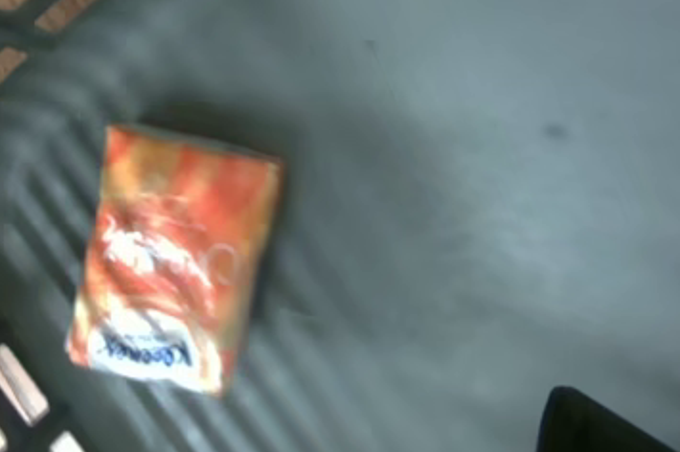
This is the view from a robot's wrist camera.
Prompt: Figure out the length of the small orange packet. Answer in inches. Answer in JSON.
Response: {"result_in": 2.8}

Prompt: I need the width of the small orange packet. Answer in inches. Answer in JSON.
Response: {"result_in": 1.9}

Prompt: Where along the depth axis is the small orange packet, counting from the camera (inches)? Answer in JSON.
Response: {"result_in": 6.8}

